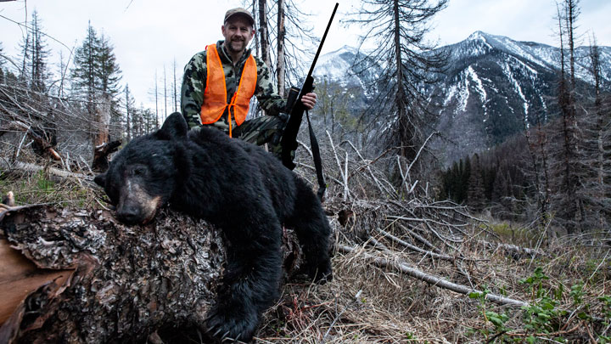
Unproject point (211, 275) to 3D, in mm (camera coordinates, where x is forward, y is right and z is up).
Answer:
(1734, -500, -552)

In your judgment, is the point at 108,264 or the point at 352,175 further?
the point at 352,175

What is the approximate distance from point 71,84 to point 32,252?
12.1ft

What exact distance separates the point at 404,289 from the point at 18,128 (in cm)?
484

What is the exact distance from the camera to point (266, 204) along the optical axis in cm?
200

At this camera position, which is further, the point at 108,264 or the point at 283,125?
the point at 283,125

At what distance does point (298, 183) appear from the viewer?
9.05 feet

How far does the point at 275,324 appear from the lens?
2076 millimetres

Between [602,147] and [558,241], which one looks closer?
[558,241]

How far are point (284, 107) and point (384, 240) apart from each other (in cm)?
211

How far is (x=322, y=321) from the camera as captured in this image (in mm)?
2168

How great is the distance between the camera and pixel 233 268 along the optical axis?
1824 millimetres

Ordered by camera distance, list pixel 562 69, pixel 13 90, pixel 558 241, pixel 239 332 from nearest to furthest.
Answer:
pixel 239 332
pixel 13 90
pixel 558 241
pixel 562 69

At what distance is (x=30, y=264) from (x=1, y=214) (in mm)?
191

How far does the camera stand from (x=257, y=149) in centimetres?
257

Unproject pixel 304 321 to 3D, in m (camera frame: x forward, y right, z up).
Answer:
(2.08, -0.01, -0.96)

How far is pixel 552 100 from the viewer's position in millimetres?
20047

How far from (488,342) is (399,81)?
42.3 feet

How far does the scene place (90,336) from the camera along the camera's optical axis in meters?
1.29

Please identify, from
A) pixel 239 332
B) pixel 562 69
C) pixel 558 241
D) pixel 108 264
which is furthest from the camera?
pixel 562 69

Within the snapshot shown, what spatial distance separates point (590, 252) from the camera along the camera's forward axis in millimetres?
4301

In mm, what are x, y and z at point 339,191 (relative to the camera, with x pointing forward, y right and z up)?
(5562, 573, -334)

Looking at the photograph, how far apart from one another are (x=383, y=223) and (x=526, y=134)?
18603 millimetres
